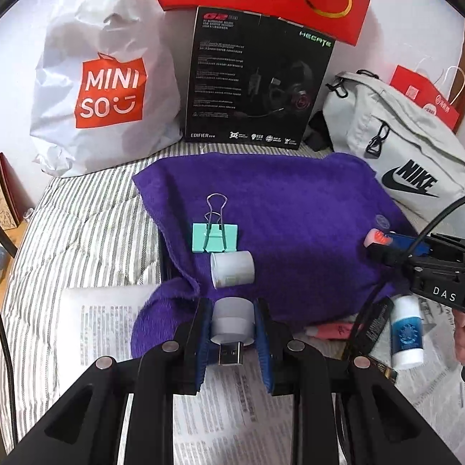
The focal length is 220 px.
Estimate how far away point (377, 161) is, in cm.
29.8
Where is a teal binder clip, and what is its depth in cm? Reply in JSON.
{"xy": [210, 236], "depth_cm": 20.2}
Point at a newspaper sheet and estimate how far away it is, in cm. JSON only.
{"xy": [231, 423], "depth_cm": 12.5}
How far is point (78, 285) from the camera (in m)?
0.171
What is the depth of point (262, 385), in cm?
14.7
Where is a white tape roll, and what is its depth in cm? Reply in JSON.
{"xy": [231, 268], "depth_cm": 17.1}
